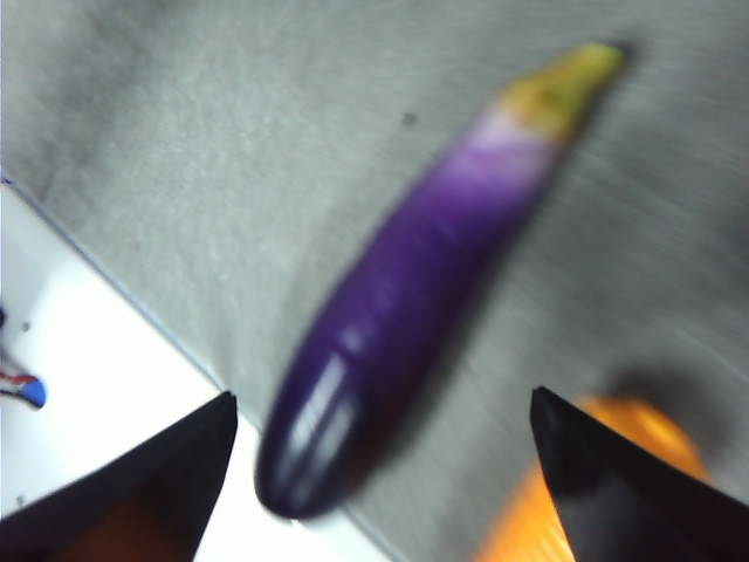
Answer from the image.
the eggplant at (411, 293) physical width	44 millimeters.
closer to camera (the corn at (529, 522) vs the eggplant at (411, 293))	The corn.
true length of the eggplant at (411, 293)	188 millimeters.
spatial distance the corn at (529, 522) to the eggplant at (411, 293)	83 millimeters.
